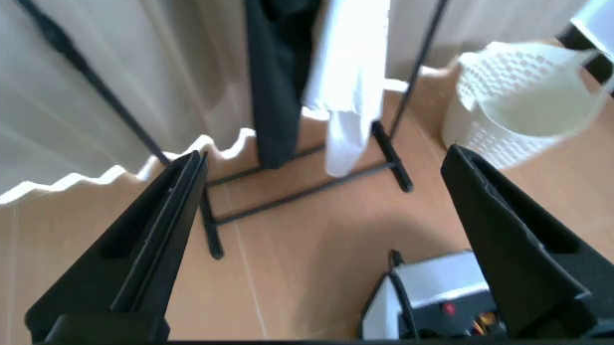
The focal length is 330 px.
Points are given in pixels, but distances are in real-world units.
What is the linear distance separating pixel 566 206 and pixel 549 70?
0.487 m

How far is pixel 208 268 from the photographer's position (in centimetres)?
114.3

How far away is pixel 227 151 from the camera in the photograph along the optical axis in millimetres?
1366

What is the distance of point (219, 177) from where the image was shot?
1.313m

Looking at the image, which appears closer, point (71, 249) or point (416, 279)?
point (416, 279)

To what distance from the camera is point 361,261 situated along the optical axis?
1127 millimetres

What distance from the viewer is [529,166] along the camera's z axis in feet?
4.081

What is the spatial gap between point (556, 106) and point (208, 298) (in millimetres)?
1368

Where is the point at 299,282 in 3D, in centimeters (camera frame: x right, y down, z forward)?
(-2.8, 38.1, 111.0)

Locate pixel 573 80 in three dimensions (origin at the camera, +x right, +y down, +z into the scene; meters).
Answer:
(0.869, -0.302, 1.061)

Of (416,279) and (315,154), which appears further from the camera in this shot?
(315,154)

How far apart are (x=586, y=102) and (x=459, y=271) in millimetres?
681

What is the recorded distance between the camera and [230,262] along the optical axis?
3.768 feet

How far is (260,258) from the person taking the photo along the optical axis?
1153mm

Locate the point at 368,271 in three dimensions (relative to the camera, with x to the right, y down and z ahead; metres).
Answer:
(0.211, 0.342, 1.111)

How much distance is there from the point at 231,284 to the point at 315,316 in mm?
310

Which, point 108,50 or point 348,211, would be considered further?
point 348,211

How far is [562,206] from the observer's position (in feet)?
3.829

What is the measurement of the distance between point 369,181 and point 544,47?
731 mm

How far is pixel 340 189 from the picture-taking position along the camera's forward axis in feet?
4.105

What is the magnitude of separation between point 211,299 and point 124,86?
73.6 centimetres
